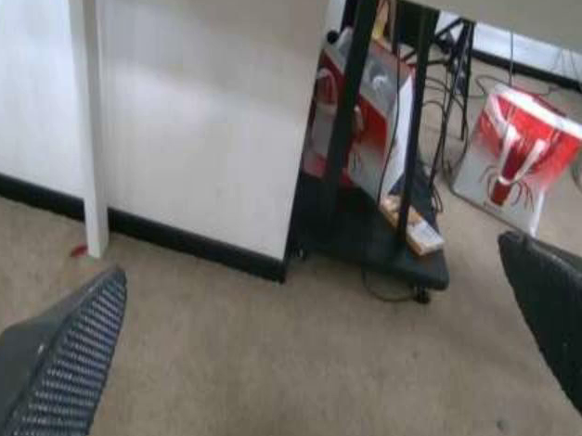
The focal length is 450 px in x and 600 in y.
1. Need to know the nearer one: pixel [564, 232] or pixel [281, 263]. Return JSON.
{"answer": "pixel [281, 263]"}
2. Do you think pixel [344, 124] or pixel [236, 386] is closer to the camera? Return JSON.
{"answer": "pixel [236, 386]"}
3. At what distance from the camera does pixel [536, 62] appear? Measure in inches. Return JSON.
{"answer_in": 111.0}
4. How far off is pixel [241, 338] from whoever took this picture? Measure in inches. Return JSON.
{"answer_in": 37.3}
5. From where this photo was taken, how far away is pixel [256, 339]? Measure in inches. Return JSON.
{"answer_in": 37.5}
6. What's the 3D distance pixel [536, 62] to pixel [256, 339]? Measure in inches. Return JSON.
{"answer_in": 102.8}
7. I want to know how far pixel [344, 124] is from pixel [241, 338]. Measure in inches. Return JSON.
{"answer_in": 16.8}
